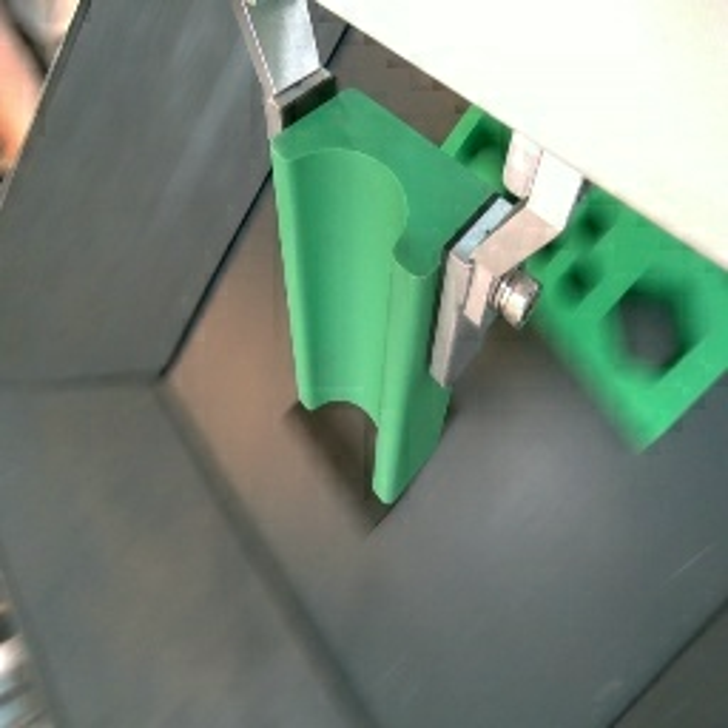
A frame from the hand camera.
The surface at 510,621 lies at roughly 37.4 centimeters from the camera.
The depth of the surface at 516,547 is 37.5 centimeters.
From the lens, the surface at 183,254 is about 50.6 centimeters away.
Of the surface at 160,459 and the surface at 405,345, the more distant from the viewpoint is the surface at 160,459.
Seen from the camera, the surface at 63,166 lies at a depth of 46.0 centimeters.
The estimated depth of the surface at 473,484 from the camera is 39.2 centimeters.
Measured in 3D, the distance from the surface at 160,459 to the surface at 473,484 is 34.7 centimeters.
